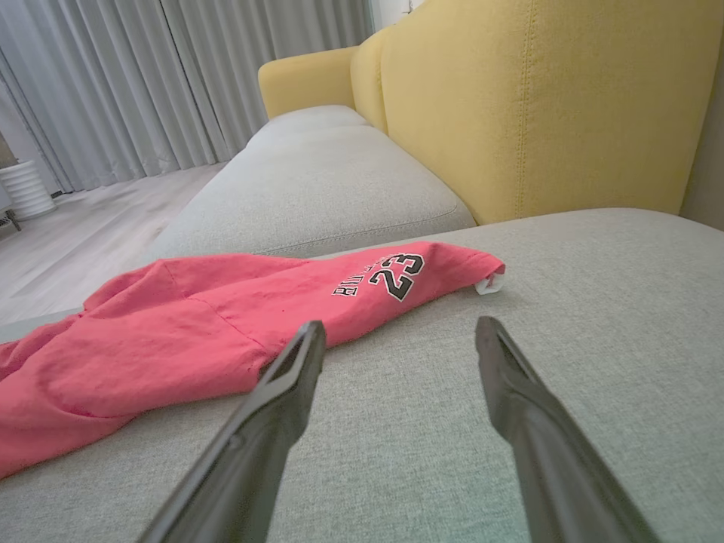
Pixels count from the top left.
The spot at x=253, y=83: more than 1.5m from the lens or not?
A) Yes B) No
A
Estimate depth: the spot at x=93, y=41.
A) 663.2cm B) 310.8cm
B
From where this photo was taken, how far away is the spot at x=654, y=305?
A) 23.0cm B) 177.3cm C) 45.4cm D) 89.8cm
A
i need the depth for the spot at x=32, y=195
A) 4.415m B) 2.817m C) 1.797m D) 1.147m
B
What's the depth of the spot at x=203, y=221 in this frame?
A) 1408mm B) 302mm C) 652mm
C
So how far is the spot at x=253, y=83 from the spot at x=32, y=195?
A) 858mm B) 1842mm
B
